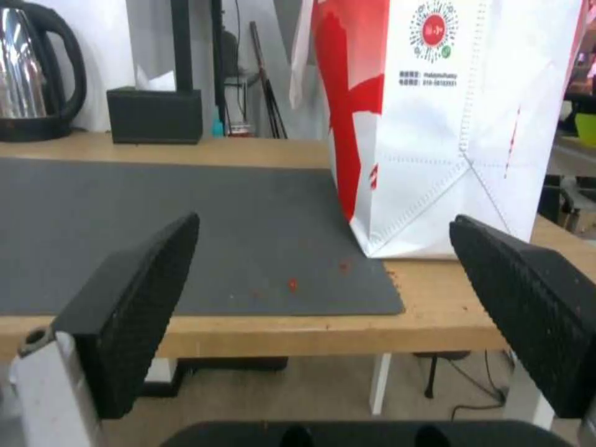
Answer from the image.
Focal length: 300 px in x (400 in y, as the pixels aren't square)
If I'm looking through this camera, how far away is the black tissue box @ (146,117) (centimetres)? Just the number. 73.3
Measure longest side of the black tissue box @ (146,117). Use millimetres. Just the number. 214
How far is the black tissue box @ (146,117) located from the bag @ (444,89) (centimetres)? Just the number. 68.4
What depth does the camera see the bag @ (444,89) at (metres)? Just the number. 0.303
